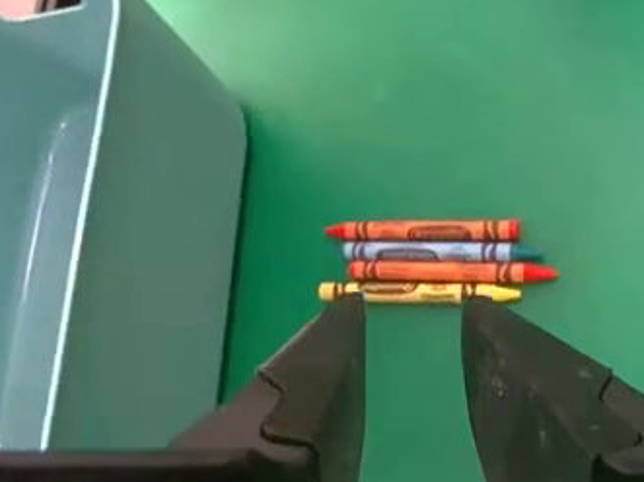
Question: The blue crayon seen at (358, 251) sits on which side of the fingers, left or right?
Answer: left

Question: If the end effector travels 7 cm straight along where it's pointed, does it stop short of the blue crayon seen at (358, 251)? Write 1 for yes and 0 for no.
Answer: 1

Question: What's the left-right separation from the fingertips to the teal bin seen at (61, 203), in cm? Just the number. Count right as positive.
Answer: -19.2

